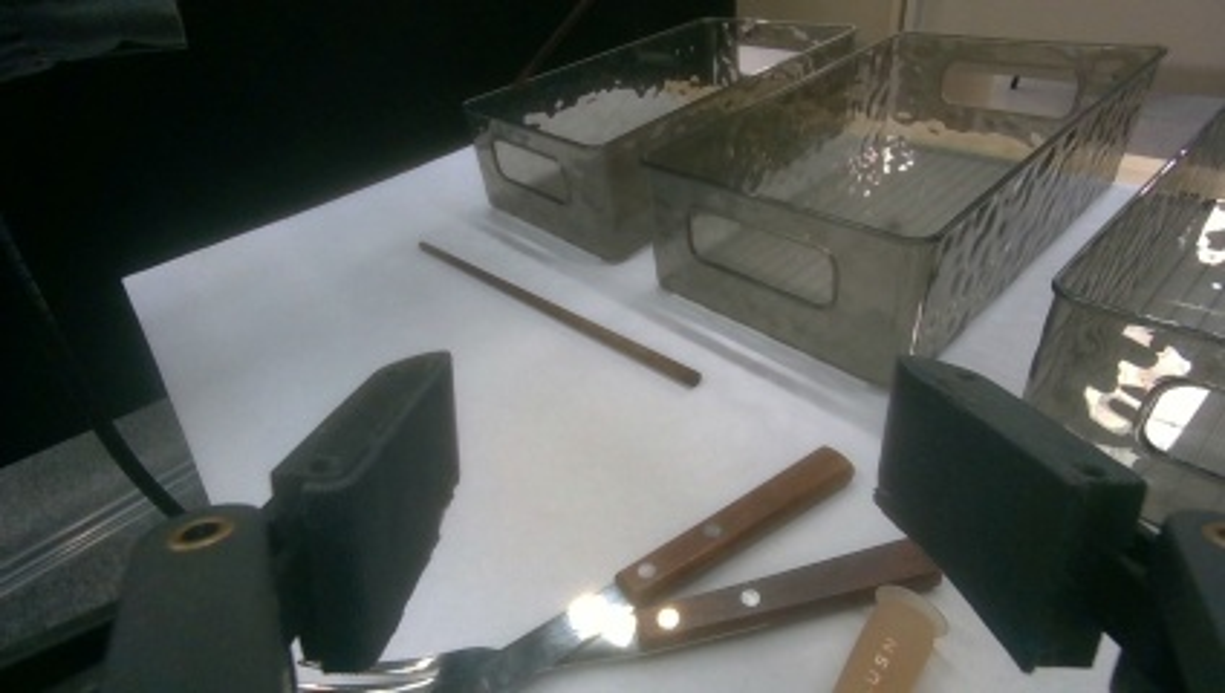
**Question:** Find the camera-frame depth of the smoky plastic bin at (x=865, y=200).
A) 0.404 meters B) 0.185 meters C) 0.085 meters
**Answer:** A)

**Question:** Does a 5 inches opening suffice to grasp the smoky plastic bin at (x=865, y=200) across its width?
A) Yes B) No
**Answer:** B)

